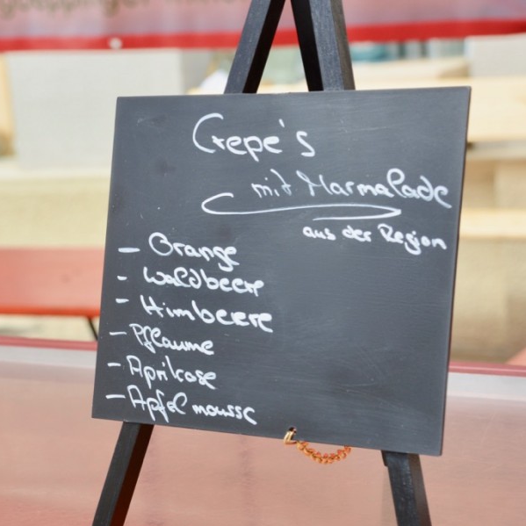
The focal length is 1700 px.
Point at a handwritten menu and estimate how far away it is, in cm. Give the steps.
Pixel: (284, 264)
Endpoints: (96, 377), (462, 158)
Size in pixels = sqrt((462 - 96)^2 + (377 - 158)^2) = 427 px
True size ≈ 23.8 cm
Distance = focal length * true size / size in pixels = 1700 * 23.8 / 427 = 94.8 cm
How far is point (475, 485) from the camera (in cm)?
102.3
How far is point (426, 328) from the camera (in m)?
0.906
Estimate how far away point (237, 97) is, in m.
0.959
